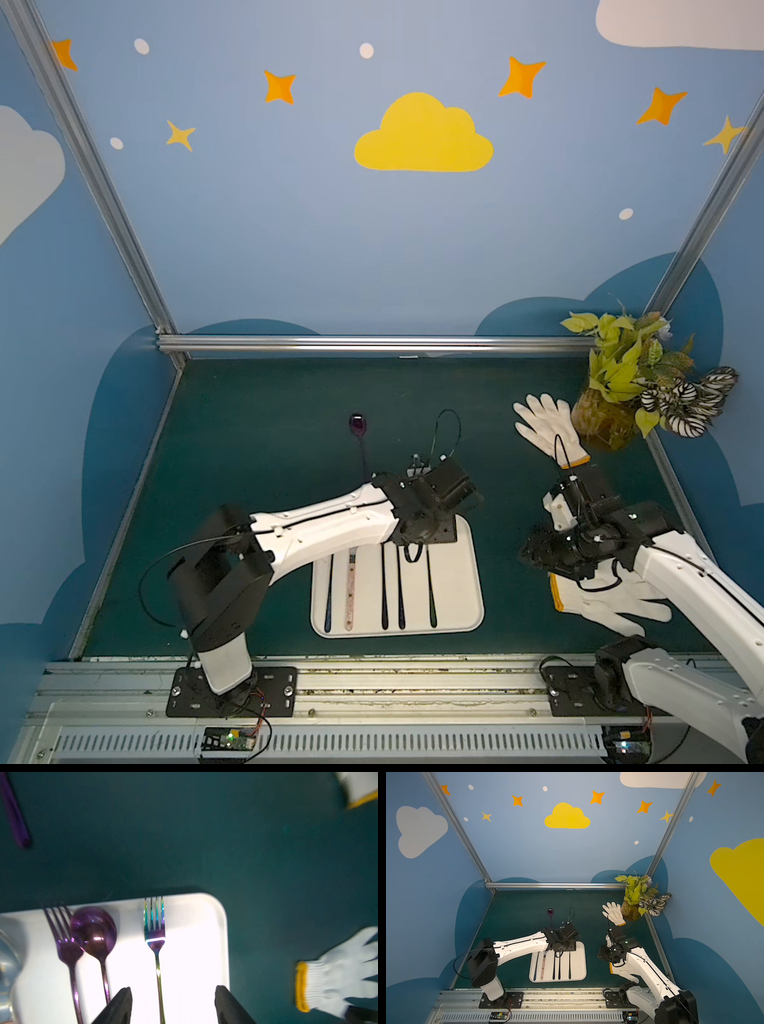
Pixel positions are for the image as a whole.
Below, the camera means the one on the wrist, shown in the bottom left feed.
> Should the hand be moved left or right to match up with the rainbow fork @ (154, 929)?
Left.
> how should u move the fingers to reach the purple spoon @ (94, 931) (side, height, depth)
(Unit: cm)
Left: 7.6 cm, up: 0.3 cm, forward: 4.6 cm.
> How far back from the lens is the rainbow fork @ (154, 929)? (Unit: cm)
16.0 cm.
